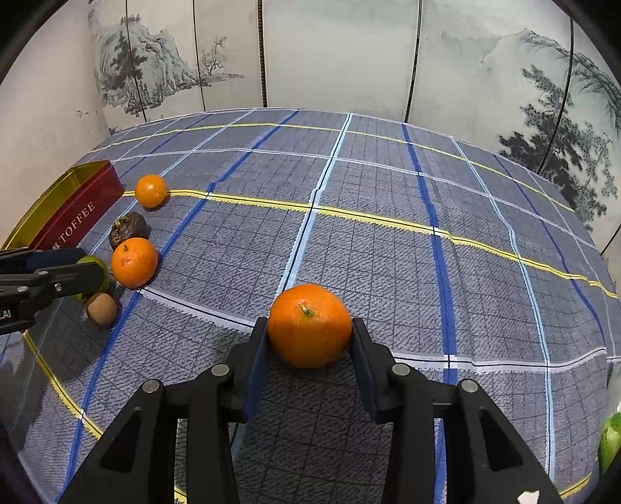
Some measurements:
I need the width of the orange at (309, 325).
0.038 m
How far apart are the blue-grey plaid cloth at (388, 252) and the orange at (309, 325) in real space, point to point?
0.095 m
